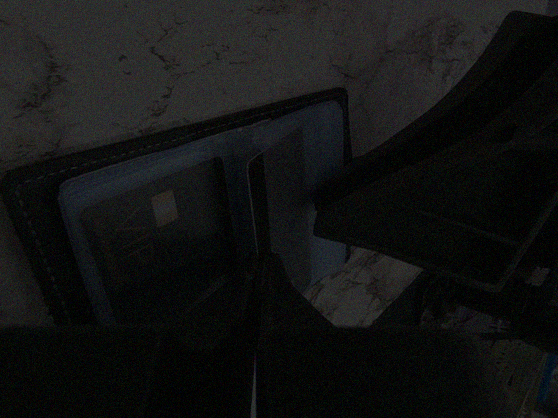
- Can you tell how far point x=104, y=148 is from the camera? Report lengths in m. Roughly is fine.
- 0.11 meters.
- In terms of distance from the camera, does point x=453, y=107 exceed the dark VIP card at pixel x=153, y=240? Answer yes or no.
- Yes.
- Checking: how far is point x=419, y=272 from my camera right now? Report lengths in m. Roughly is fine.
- 0.35 meters.
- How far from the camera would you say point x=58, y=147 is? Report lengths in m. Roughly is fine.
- 0.11 meters.
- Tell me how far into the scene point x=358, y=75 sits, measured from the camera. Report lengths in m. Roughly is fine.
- 0.21 meters.
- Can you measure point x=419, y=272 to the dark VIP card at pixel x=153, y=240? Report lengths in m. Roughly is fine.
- 0.29 meters.
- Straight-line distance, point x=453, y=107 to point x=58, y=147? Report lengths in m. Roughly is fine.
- 0.15 meters.
